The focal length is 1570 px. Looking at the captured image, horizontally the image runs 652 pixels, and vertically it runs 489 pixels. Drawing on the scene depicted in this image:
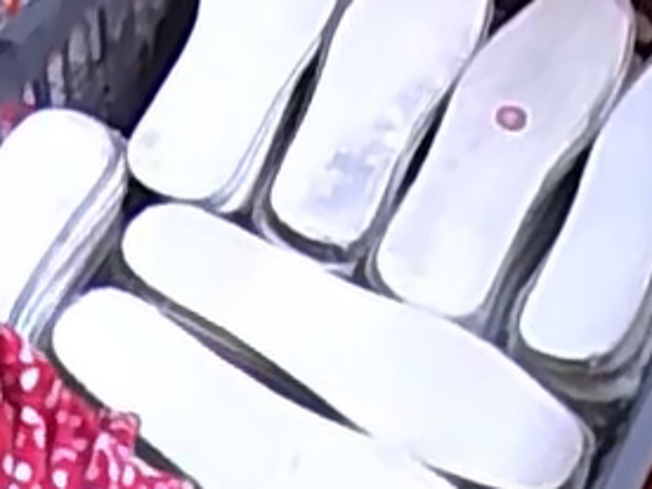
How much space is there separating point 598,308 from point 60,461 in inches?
18.12

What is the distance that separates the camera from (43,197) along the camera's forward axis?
2.544 feet

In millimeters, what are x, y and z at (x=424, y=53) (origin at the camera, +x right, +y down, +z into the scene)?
(52, -102, 840)

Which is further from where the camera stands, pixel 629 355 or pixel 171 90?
pixel 171 90

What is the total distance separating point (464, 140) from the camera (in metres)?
0.824

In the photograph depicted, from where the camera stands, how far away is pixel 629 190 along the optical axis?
0.792 m

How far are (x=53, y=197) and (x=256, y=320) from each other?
0.128 m

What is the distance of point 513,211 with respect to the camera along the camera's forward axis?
796 mm

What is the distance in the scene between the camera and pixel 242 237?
76.1 cm

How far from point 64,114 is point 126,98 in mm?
104

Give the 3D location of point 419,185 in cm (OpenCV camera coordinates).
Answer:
(4.7, -3.0, 80.5)

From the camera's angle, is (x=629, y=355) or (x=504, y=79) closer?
(x=629, y=355)

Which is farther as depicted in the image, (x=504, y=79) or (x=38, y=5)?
(x=504, y=79)

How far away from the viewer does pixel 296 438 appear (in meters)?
0.698

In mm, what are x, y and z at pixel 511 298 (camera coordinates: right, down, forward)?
(86, 25, 755)

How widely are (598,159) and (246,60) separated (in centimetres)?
18.7

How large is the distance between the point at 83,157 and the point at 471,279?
0.197m

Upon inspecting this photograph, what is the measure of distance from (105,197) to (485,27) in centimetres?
23.5

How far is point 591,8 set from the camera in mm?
875

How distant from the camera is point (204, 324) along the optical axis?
72.4 centimetres

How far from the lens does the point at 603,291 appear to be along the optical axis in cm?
74.0
